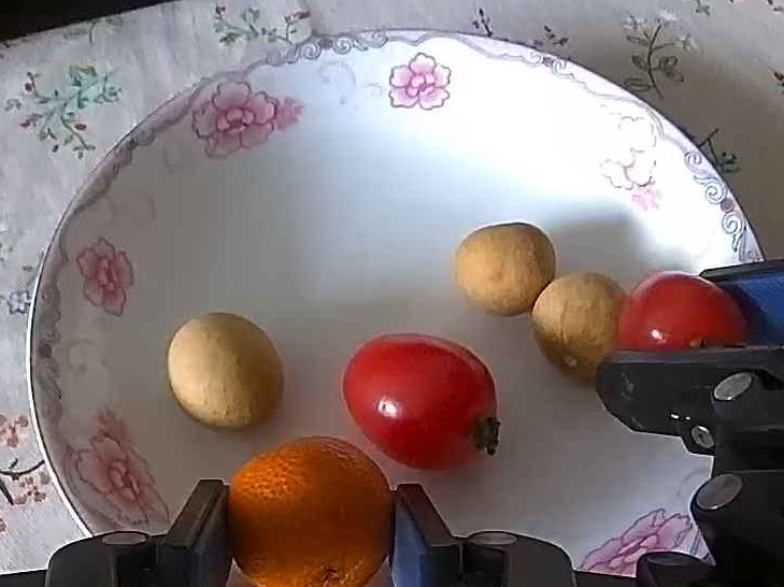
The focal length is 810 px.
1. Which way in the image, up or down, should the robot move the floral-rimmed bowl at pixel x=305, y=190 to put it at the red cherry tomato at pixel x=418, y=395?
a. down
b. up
a.
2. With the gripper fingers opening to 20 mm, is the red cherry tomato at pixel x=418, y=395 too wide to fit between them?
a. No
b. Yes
b.
